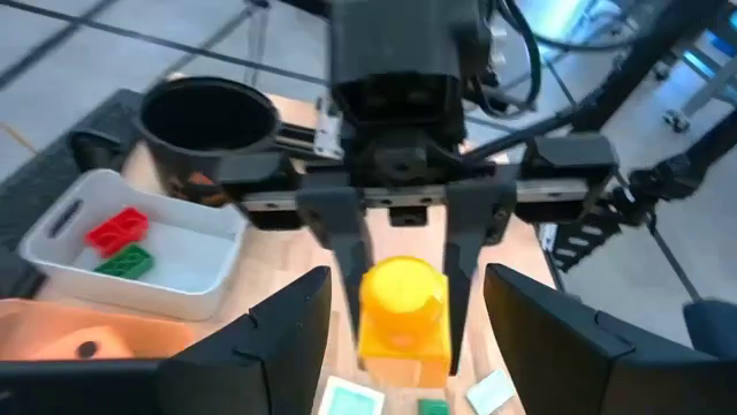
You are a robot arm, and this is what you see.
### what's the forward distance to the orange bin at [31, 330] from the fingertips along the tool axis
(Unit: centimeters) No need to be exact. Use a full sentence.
In the pointing direction, the distance still to close between the jaws and the orange bin at [31, 330] is 21 centimeters.

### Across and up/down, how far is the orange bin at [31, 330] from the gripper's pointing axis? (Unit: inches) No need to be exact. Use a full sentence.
The in-plane displacement from the gripper axis to the orange bin at [31, 330] amounts to 14 inches to the left and 7 inches down.

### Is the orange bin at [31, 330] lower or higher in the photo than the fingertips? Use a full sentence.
In the photo, the orange bin at [31, 330] appears lower than the fingertips.

